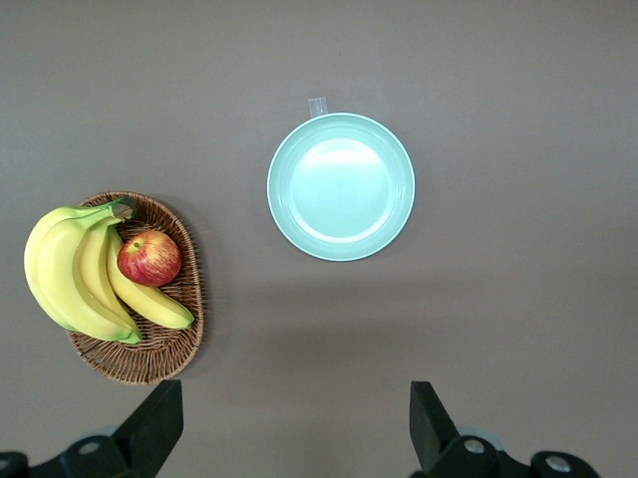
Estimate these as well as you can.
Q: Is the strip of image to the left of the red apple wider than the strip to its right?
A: no
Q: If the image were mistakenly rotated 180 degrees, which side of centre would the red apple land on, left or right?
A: right
